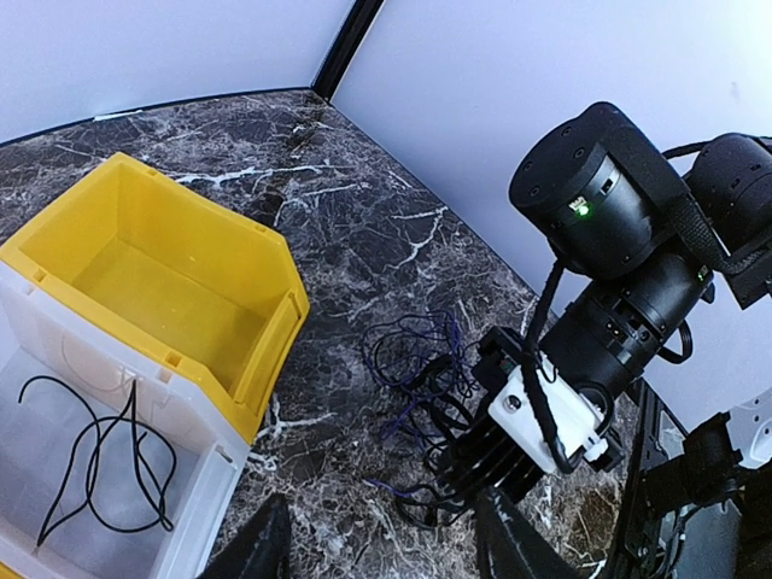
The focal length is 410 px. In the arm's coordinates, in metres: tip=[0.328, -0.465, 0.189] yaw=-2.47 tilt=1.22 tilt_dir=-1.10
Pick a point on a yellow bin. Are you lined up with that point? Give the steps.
Yellow bin: pixel (194, 284)
Where the gripper would land if lowered straight down: (250, 558)
Offset right in the picture ≈ -0.076 m
Offset up in the picture ≈ 0.187 m
Picture right, in the arm's axes = (cos(yaw), sin(yaw)) = (cos(-2.47), sin(-2.47)) = (-0.783, -0.622)
Picture up, in the arm's axes = (-sin(yaw), cos(yaw)) = (0.622, -0.783)
Move = offset right × picture right + offset up × picture up = -0.076 × (-0.783, -0.622) + 0.187 × (0.622, -0.783) = (0.176, -0.099) m
Target = tip + move = (0.328, -0.465) + (0.176, -0.099) = (0.504, -0.564) m
Length of the move = √(0.176² + (-0.099)²) = 0.202 m
Lined up (within 0.02 m)? 0.202 ≥ 0.02, so no
